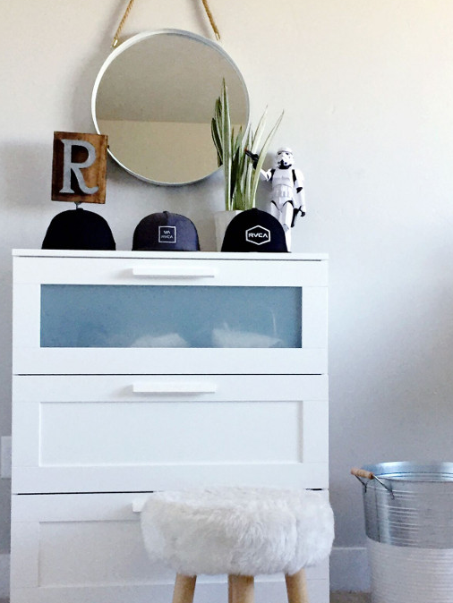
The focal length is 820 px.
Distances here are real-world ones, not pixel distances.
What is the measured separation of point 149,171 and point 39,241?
0.36 meters

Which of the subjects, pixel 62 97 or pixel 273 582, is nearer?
pixel 273 582

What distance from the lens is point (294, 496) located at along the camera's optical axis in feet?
5.61

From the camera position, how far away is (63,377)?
1.89m

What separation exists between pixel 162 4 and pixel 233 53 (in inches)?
9.5

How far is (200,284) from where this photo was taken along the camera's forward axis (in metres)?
1.95

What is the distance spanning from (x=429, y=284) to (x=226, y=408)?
0.81m

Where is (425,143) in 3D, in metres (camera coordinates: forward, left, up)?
(2.41, -0.59, 0.46)

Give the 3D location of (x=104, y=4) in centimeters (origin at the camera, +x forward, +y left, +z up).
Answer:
(232, 34, 83)

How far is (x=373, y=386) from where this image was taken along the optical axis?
2.37 m

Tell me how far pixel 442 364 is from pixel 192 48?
45.6 inches

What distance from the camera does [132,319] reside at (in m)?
1.93

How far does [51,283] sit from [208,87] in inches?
31.0

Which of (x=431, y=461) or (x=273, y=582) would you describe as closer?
(x=273, y=582)

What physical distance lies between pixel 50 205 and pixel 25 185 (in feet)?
0.29

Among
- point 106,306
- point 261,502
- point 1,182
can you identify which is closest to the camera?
point 261,502

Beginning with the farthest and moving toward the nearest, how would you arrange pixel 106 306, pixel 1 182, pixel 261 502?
pixel 1 182 → pixel 106 306 → pixel 261 502

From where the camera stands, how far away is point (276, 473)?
1.91 metres

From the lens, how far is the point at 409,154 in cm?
240

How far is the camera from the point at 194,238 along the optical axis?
80.9 inches

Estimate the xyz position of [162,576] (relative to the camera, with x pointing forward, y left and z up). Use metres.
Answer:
(1.91, 0.15, -0.64)

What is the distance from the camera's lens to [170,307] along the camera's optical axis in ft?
6.37

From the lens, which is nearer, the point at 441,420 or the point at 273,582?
the point at 273,582
